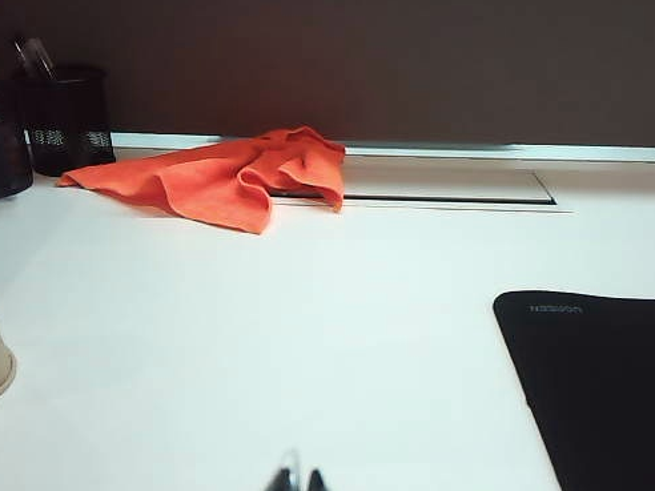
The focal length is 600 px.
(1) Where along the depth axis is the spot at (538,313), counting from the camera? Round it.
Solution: 0.41 m
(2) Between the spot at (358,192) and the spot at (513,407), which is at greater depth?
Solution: the spot at (358,192)
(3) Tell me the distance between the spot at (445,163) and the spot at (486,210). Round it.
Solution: 0.14 m
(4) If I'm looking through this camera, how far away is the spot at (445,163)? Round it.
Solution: 0.70 m
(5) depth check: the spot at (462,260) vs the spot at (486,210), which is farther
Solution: the spot at (486,210)
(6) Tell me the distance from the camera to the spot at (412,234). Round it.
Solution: 0.53 m
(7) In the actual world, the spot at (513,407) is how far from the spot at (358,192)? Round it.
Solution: 0.33 m
